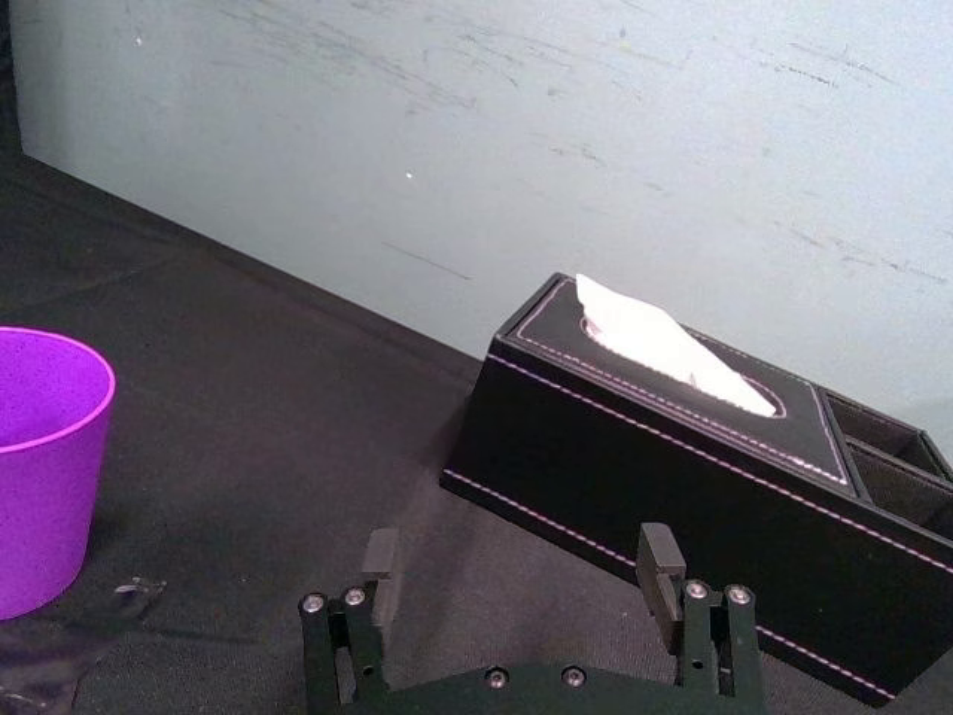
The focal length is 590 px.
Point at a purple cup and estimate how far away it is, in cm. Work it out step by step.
Pixel: (57, 386)
Opposite edges: (57, 335), (57, 595)
Size in the image = 595 - 335 = 260 px
Real size ≈ 9.0 cm
Distance from the camera = focal length · real size / size in the image = 590 · 9.0 / 260 = 20.4 cm
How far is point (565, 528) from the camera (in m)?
0.30
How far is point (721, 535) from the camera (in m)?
0.27
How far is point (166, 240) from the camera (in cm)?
45.2
